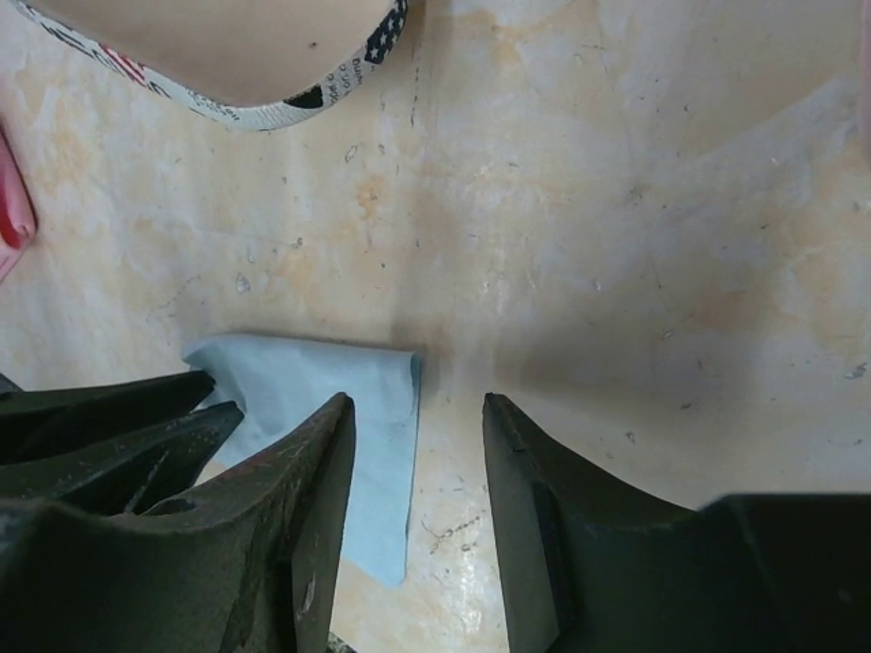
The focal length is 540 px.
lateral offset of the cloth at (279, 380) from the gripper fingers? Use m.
0.059 metres left.
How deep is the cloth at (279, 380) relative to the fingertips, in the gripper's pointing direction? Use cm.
About 4.2 centimetres.
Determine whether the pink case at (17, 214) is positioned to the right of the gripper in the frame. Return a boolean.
False
